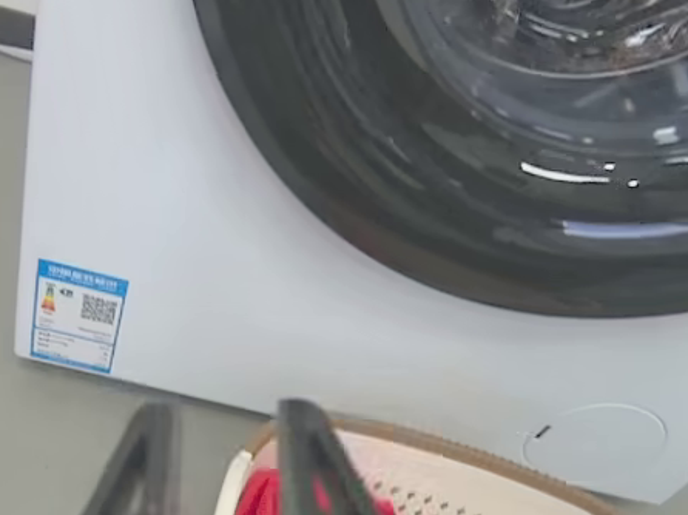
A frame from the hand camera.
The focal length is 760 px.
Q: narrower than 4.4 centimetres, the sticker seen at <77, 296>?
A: no
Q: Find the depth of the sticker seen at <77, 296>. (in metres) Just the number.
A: 0.551
